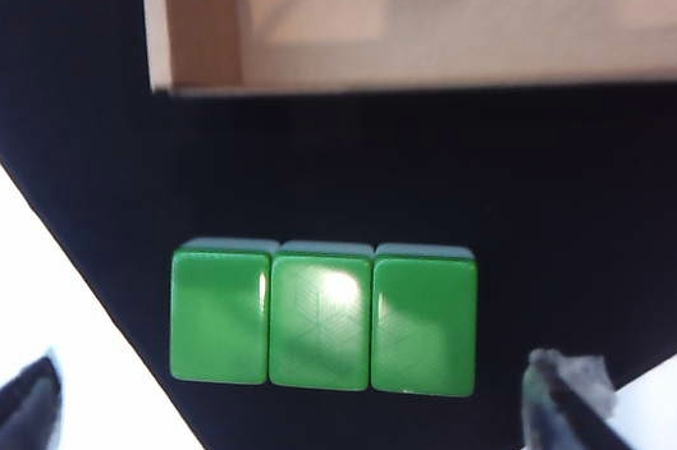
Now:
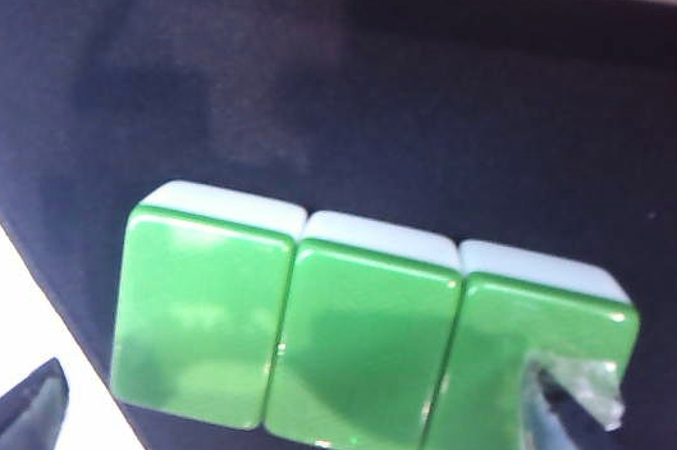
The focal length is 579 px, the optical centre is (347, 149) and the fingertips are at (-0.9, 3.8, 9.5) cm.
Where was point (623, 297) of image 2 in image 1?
[469, 256]
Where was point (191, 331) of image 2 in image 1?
[216, 321]
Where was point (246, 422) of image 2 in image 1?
[258, 379]
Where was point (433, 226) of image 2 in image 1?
[359, 239]
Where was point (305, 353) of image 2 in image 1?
[286, 324]
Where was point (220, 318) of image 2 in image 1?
[232, 310]
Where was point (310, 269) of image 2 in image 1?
[281, 269]
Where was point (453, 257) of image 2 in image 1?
[367, 251]
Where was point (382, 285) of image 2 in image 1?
[325, 271]
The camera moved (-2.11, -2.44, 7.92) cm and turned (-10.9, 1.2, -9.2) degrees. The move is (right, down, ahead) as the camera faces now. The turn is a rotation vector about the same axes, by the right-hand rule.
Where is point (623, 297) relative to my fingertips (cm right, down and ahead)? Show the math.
Same point in image 1: (469, 256)
Lens distortion: small
With the camera's turn undone = (469, 256) rotated by (10.9, -1.2, 9.2) degrees = (445, 162)
Shift in x = 445 − 623 = -178 px
Pixels from centre = 445 − 347 = 98 px
Depth = (focal length × move right − pixels from centre × move ahead) / shift = (579 × (-2.11) − 98 × 7.92) / (-178) = (-1221.69 − 776.16) / (-178) = -1997.85 / (-178) = 11.2 cm
Right of the camera = (x − centre x) × depth / focal length = (623 − 347) × 11.2 / 579 = 5.3 cm
Down from the camera = (y − centre y) × depth / focal length = (297 − 149) × 11.2 / 579 = 2.9 cm
From the fingertips = (right, down, depth) − fingertips = (5.3, 2.9, 11.2) − (-0.9, 3.8, 9.5) = (6.2, -0.9, 1.7) cm
Between the fingers? no
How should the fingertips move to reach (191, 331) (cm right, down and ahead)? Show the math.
Same point in image 1: (216, 321)
Lens distortion: small
With the camera's turn undone = (216, 321) rotated by (10.9, -1.2, 9.2) degrees = (191, 184)
Shift in y = 184 − 331 = -147 px
Pixels from centre = 184 − 149 = 35 px
Depth = (focal length × move down − pixels from centre × move ahead) / shift = (579 × (-2.44) − 35 × 7.92) / (-147) = (-1412.76 − 277.2) / (-147) = -1689.96 / (-147) = 11.5 cm
Right of the camera = (x − centre x) × depth / focal length = (191 − 347) × 11.5 / 579 = -3.1 cm
Down from the camera = (y − centre y) × depth / focal length = (331 − 149) × 11.5 / 579 = 3.6 cm
From the fingertips = (right, down, depth) − fingertips = (-3.1, 3.6, 11.5) − (-0.9, 3.8, 9.5) = (-2.2, -0.2, 2.0) cm
Between the fingers? no
